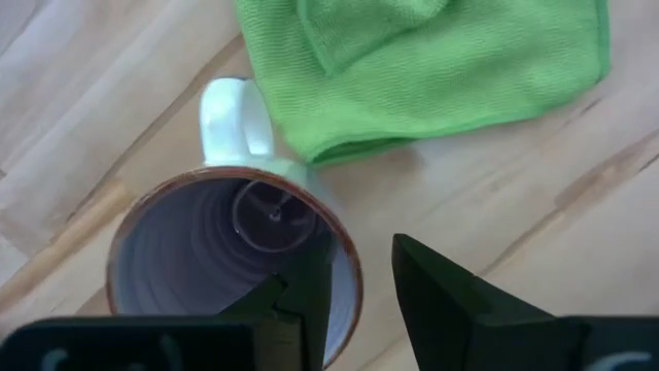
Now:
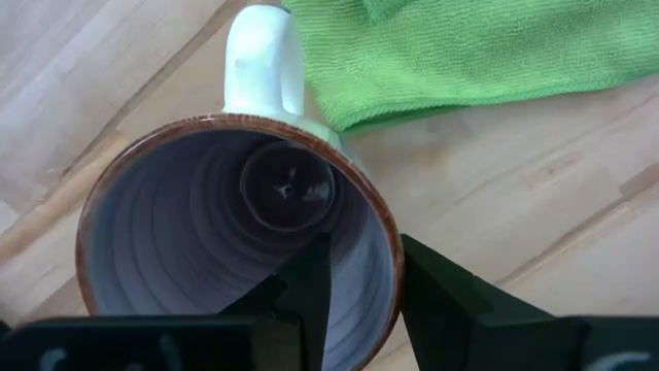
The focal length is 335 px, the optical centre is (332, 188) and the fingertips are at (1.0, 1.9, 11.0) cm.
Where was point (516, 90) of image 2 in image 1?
[455, 123]
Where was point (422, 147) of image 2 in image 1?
[384, 176]
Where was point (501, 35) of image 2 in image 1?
[437, 81]
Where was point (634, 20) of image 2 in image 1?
[542, 63]
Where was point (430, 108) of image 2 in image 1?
[385, 140]
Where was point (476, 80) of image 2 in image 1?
[420, 118]
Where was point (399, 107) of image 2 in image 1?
[357, 138]
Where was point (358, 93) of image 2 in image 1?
[322, 129]
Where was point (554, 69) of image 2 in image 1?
[484, 105]
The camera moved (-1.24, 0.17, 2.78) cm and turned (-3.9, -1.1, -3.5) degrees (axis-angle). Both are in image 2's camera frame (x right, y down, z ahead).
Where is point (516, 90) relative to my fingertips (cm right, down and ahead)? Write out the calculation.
In image 1: (455, 123)
Lens distortion: small
With the camera's turn undone = (455, 123) rotated by (3.9, 1.1, 3.5) degrees = (469, 106)
Shift in x = 469 - 516 = -47 px
Pixels from centre = 469 - 332 = 137 px
Depth = (focal length * move right - pixels from centre * move ahead) / shift = (335 * (-1.24) - 137 * 2.78) / (-47) = (-415.4 - 380.86) / (-47) = -796.26 / (-47) = 16.9 cm
Right of the camera = (x - centre x) * depth / focal length = (516 - 332) * 16.9 / 335 = 9.3 cm
Down from the camera = (y - centre y) * depth / focal length = (90 - 188) * 16.9 / 335 = -4.9 cm
Offset = (right, down, depth) - fingertips = (9.3, -4.9, 16.9) - (1.0, 1.9, 11.0) = (8.3, -6.8, 5.9) cm
Is that point where the fingertips would close? no
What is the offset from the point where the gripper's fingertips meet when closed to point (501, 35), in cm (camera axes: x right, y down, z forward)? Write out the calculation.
In image 1: (437, 81)
Lens distortion: small
With the camera's turn undone = (437, 81) rotated by (3.9, 1.1, 3.5) degrees = (454, 62)
Shift in x = 454 - 501 = -47 px
Pixels from centre = 454 - 332 = 122 px
Depth = (focal length * move right - pixels from centre * move ahead) / shift = (335 * (-1.24) - 122 * 2.78) / (-47) = (-415.4 - 339.16) / (-47) = -754.56 / (-47) = 16.1 cm
Right of the camera ≈ 8.3 cm
Down from the camera ≈ -7.4 cm
Offset = (right, down, depth) - fingertips = (8.3, -7.4, 16.1) - (1.0, 1.9, 11.0) = (7.3, -9.3, 5.1) cm
Is that point where the fingertips would close? no
